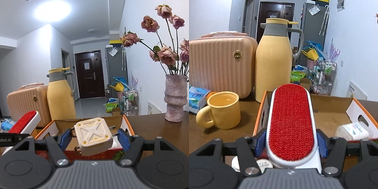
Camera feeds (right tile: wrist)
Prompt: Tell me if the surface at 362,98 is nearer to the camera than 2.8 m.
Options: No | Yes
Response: Yes

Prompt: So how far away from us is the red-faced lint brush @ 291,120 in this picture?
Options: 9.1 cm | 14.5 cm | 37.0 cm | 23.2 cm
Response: 14.5 cm

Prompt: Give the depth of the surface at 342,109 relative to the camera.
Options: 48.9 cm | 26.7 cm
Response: 48.9 cm

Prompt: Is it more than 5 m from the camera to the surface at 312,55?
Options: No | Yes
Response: No

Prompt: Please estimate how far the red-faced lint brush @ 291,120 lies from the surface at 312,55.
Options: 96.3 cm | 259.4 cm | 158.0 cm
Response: 259.4 cm

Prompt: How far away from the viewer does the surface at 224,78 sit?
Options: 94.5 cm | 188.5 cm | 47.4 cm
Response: 47.4 cm

